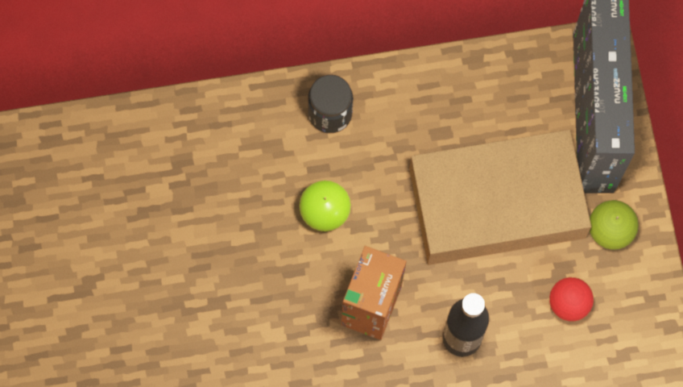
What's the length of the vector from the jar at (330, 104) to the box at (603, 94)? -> 41 cm.
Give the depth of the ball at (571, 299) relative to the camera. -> 311 cm.
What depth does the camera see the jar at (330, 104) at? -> 316 cm.
